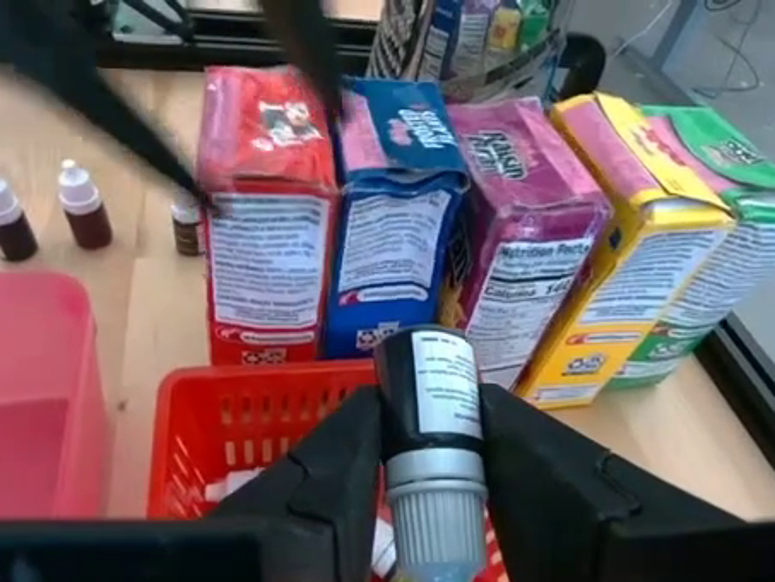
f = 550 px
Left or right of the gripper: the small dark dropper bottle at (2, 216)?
Left

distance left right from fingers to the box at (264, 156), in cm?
4.4 centimetres left

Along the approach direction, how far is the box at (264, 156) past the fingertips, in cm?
7.8 centimetres

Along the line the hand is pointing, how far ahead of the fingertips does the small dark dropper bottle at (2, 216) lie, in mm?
165 millimetres

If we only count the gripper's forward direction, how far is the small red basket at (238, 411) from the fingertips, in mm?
78 millimetres

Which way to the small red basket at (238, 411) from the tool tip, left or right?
Left

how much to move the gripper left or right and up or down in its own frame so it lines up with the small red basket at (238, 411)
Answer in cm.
5.9 centimetres left, 4.9 centimetres down

